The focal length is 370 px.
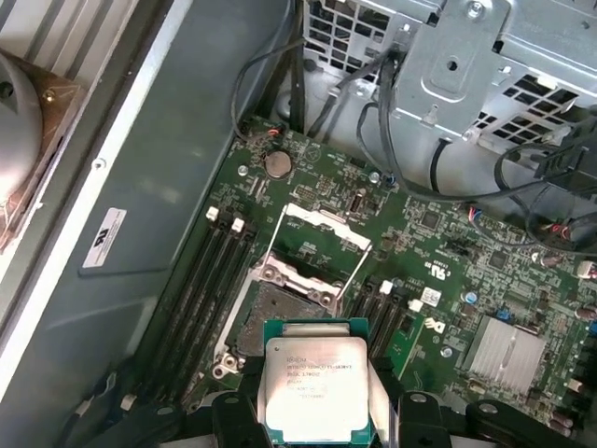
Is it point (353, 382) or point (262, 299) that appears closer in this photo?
point (353, 382)

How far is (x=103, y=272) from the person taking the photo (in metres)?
0.185

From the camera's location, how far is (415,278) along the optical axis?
0.910 feet

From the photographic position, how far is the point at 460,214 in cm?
28.0

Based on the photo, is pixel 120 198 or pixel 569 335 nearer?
pixel 120 198

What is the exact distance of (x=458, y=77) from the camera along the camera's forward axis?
0.668 ft

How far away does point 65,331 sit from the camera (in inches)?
6.99

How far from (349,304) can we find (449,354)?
0.268 feet

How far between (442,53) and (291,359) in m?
0.181

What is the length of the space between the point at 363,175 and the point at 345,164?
16 mm

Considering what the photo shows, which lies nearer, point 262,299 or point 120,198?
point 120,198

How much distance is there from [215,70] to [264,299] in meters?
0.158

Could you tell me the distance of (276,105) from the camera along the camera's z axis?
305 mm

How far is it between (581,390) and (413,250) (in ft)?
0.509

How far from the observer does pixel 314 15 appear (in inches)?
9.58

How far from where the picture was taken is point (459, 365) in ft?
0.893

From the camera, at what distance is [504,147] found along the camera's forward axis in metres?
0.299

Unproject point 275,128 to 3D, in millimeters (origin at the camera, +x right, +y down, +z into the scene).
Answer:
(-15, -72, 267)

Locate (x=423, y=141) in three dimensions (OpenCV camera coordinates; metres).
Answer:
(0.103, -0.070, 0.297)

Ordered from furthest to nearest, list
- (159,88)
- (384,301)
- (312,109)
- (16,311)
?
(312,109) → (384,301) → (159,88) → (16,311)

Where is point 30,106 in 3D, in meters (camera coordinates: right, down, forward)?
(-0.213, -0.097, 0.293)

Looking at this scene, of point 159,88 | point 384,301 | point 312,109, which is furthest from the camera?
point 312,109

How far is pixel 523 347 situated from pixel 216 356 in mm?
222
